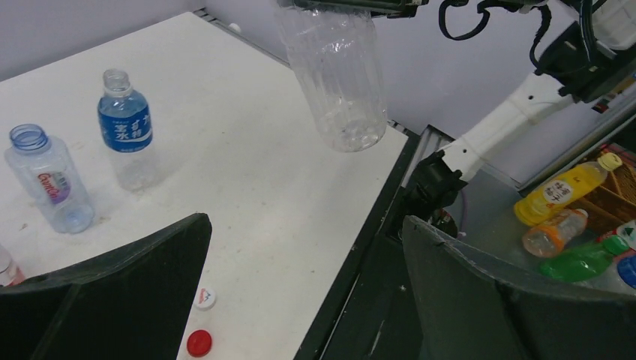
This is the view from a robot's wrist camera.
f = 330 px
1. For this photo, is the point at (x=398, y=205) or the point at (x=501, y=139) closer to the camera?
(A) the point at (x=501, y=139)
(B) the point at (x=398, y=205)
A
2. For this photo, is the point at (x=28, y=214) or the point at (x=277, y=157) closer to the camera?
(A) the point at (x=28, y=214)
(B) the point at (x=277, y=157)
A
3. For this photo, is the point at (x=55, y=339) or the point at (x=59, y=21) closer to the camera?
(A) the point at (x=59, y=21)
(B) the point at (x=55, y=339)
B
